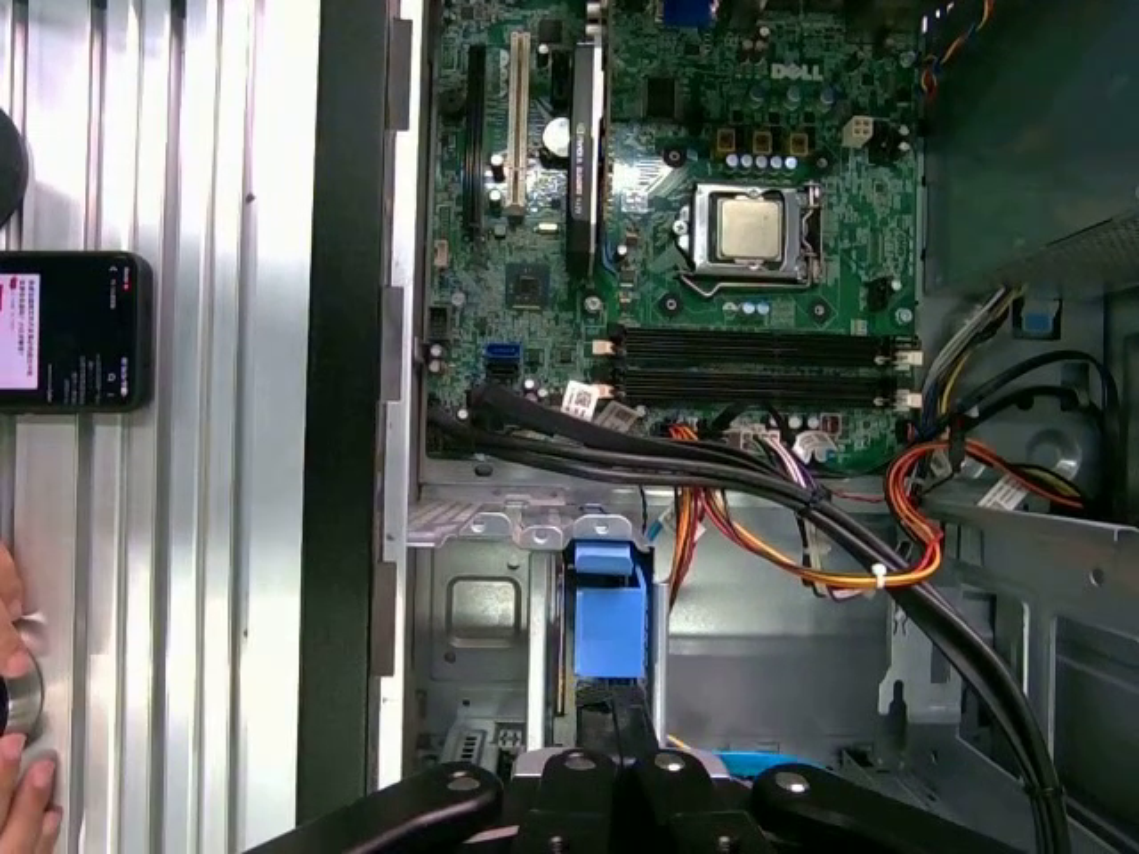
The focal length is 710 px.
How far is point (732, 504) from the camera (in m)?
0.37
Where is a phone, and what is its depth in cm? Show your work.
Position in the image: (77, 338)
Endpoints: (76, 253), (76, 411)
Span in the image = 411 - 253 = 158 px
Physical span ≈ 7.8 cm
Depth = focal length * physical span / span in the image = 710 * 7.8 / 158 = 35.1 cm
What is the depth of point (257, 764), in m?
0.36
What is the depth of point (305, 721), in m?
0.18
